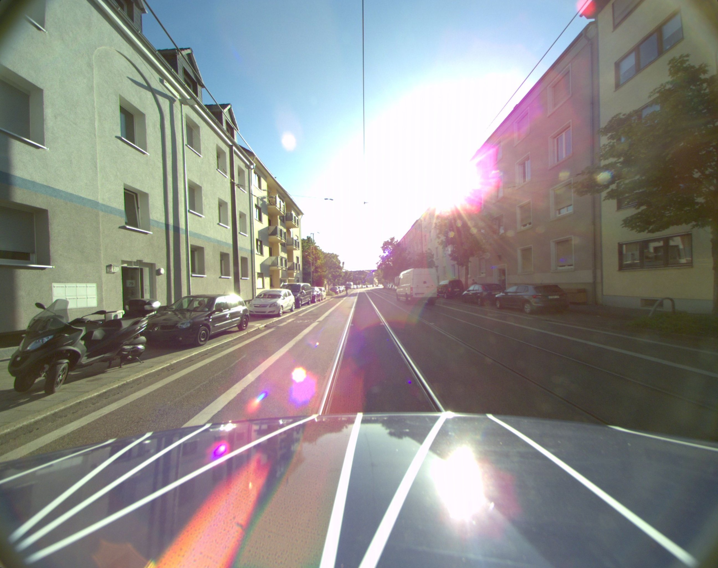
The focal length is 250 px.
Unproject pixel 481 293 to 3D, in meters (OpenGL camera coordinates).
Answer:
(8.00, -0.41, -16.72)

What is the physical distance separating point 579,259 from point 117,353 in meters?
18.8

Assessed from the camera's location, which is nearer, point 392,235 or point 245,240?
point 245,240

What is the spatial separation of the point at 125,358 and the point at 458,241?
2103cm

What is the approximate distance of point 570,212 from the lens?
14.3m

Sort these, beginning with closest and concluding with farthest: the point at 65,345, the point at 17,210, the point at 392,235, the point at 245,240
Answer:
the point at 65,345 → the point at 17,210 → the point at 245,240 → the point at 392,235

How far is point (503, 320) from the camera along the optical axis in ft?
35.4

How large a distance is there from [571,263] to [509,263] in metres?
5.68

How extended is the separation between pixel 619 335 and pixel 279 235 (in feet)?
75.7

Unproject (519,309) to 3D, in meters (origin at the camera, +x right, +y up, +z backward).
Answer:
(8.01, -1.15, -12.68)

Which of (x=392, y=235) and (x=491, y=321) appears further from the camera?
(x=392, y=235)

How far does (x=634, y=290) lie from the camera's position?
10820 mm

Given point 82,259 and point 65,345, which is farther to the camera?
point 82,259

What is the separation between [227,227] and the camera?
15399 millimetres

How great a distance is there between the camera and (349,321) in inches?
467

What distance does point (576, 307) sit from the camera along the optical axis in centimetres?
1285

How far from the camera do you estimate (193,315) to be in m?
7.44

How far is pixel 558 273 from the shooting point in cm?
1500

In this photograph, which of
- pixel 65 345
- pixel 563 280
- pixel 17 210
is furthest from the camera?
pixel 563 280

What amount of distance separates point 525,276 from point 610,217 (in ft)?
22.0

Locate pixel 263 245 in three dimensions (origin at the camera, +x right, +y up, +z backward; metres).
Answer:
(-8.24, 3.55, -21.46)

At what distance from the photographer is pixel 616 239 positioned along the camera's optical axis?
11520 millimetres

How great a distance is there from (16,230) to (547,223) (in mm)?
22506
